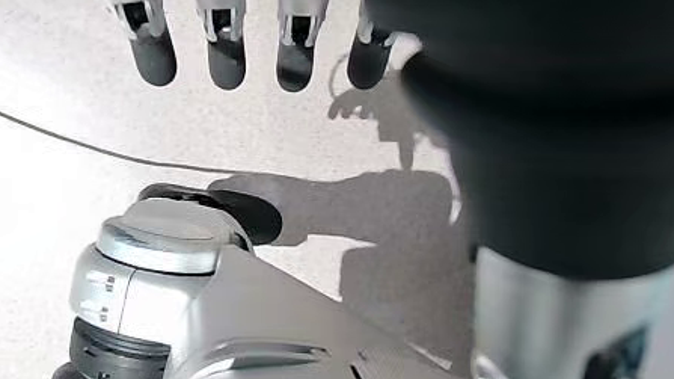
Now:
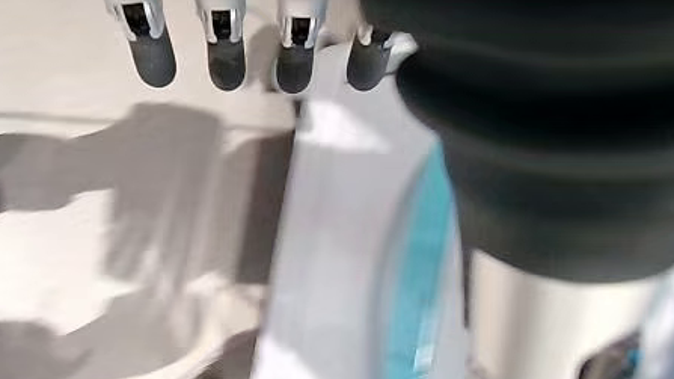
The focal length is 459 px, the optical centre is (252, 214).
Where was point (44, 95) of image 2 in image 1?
[342, 157]
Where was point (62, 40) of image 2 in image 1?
[368, 109]
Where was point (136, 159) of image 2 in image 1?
[407, 226]
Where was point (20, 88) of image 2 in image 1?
[324, 148]
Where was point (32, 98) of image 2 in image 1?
[332, 158]
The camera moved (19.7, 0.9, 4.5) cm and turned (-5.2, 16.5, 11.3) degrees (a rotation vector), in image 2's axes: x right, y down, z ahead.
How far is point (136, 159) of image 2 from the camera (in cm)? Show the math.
Same point in image 1: (407, 226)
Lens distortion: small
Without the rotation = (407, 226) rotated by (5.2, -16.5, -11.3) degrees = (266, 168)
Parallax in x = 266 - 136 = 130 px
Pixels from centre = 266 - 252 = 14 px
Depth = (focal length * move right - pixels from centre * move ahead) / parallax = (459 * 19.7 - 14 * 4.5) / 130 = (9042.3 - 63) / 130 = 8979.3 / 130 = 69.1 cm
